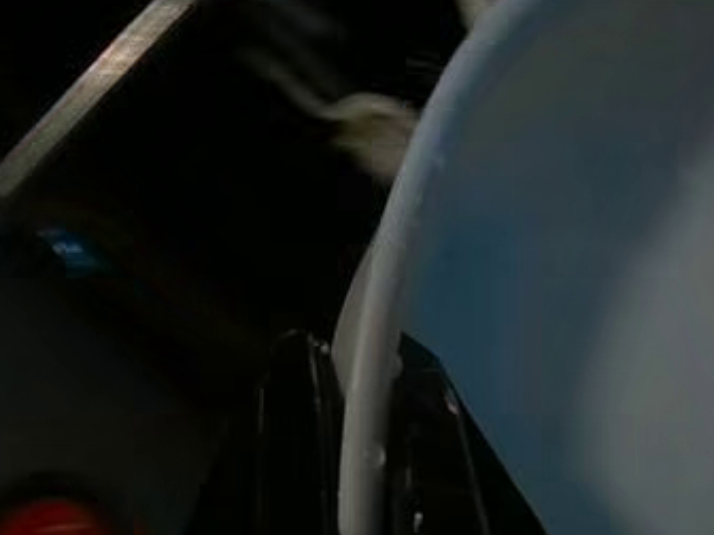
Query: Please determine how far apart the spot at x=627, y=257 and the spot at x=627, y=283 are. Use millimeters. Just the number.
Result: 4
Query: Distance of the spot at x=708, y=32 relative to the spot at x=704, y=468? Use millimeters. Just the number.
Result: 70
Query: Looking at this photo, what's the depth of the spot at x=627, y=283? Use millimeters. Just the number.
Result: 145
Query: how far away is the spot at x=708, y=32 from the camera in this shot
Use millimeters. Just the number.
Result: 132
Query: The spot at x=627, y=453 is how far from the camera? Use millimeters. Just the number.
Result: 143
